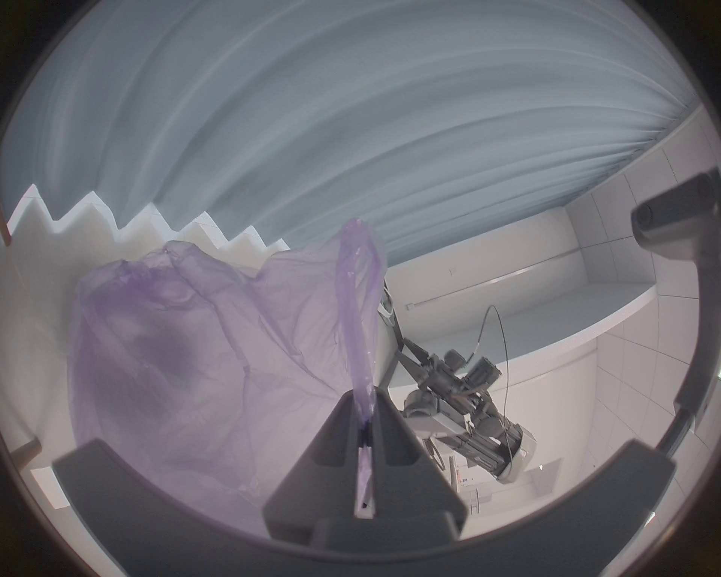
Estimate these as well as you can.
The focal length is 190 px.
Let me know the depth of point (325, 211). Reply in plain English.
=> Point (325, 211) appears at a camera distance of 0.695m.
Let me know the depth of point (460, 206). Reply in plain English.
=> Point (460, 206) appears at a camera distance of 1.041m.
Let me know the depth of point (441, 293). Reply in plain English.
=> Point (441, 293) appears at a camera distance of 2.280m.
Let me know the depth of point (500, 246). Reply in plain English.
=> Point (500, 246) appears at a camera distance of 1.978m.
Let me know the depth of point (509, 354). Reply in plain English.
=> Point (509, 354) appears at a camera distance of 1.335m.
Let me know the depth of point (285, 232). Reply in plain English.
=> Point (285, 232) appears at a camera distance of 0.752m.
